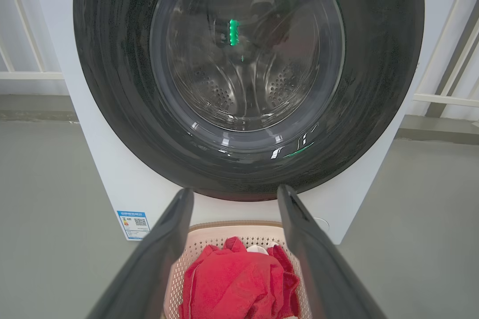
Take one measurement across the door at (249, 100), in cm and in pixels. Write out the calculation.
Physical span ≈ 45.0 cm
Edges: (93, 100), (402, 100)
Span in the image = 402 - 93 = 309 px
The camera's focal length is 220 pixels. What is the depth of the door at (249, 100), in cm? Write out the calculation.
Depth = focal length * physical span / span in the image = 220 * 45.0 / 309 = 32.0 cm
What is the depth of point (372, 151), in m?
0.409
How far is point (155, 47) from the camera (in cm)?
31.0
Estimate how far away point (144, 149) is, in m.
0.359
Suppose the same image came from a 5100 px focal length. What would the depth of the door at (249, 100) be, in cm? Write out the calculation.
Depth = focal length * physical span / span in the image = 5100 * 45.0 / 309 = 742.7 cm
